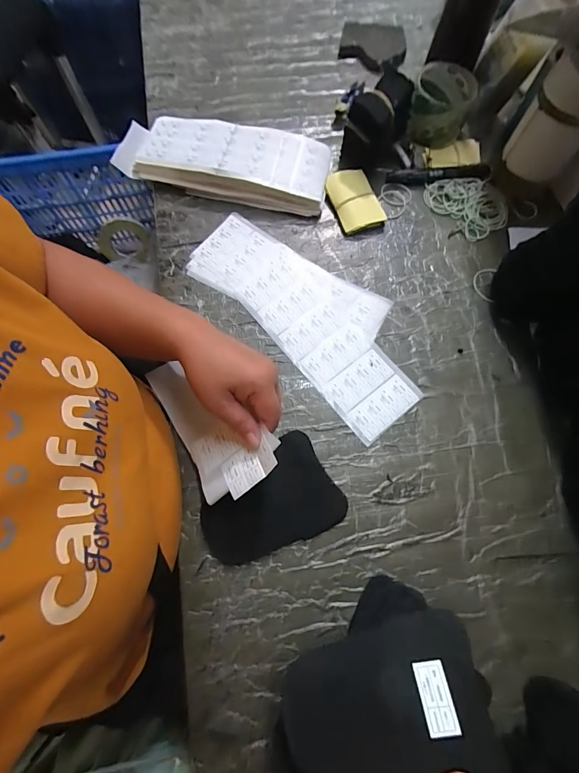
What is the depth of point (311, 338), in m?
0.461
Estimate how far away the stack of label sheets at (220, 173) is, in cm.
52.7
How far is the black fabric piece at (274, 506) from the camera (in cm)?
39.4
